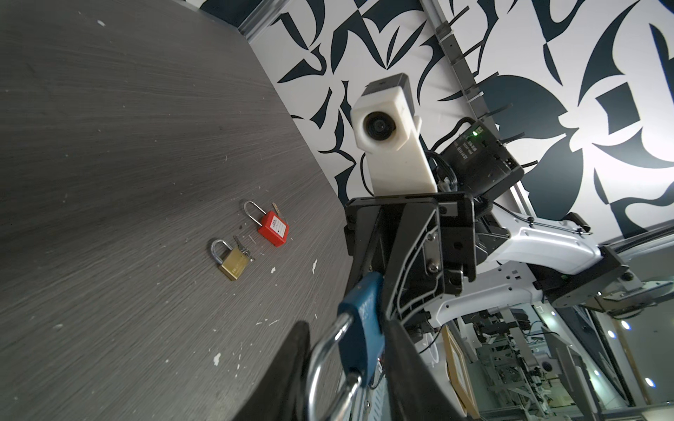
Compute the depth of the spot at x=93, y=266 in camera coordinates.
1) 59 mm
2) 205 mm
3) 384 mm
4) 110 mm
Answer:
2)
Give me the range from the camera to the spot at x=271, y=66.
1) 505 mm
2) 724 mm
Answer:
2)
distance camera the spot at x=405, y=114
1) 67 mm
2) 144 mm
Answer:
2)
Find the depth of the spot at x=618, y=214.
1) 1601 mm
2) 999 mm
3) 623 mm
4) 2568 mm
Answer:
3)
